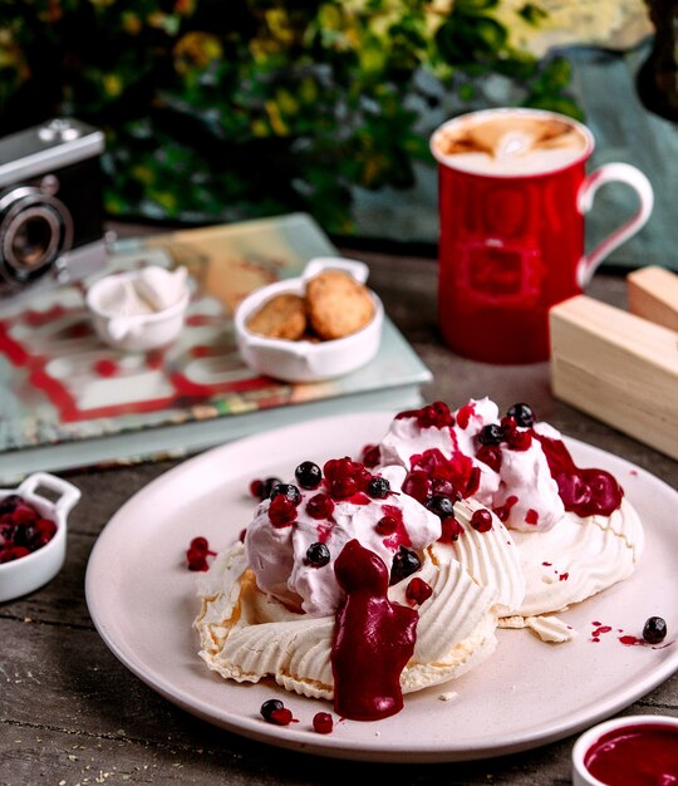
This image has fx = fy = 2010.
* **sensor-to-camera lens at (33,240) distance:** 112.9 cm
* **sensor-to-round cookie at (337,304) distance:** 104.4 cm
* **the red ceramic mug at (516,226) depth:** 104.7 cm
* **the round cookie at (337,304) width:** 3.5 cm
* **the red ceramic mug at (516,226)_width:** 9.6 cm
